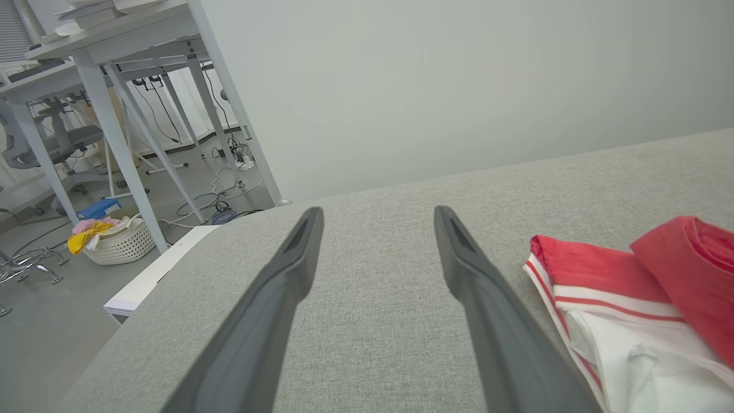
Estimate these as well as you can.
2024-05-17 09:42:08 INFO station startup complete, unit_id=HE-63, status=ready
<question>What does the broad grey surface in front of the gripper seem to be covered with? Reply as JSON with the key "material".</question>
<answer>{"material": "woven fabric"}</answer>
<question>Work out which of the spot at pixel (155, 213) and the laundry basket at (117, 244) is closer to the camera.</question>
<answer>the laundry basket at (117, 244)</answer>
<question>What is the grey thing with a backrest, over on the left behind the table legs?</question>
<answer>An office chair</answer>
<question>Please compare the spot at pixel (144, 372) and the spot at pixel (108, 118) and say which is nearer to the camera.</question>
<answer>the spot at pixel (144, 372)</answer>
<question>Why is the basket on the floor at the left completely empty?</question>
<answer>It isn't empty; it has colourful items in it, including something yellow and something pink.</answer>
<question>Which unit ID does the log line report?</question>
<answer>The log line reports the unit ID HE-63.</answer>
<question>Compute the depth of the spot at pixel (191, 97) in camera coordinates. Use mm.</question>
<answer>approximately 2460 millimeters</answer>
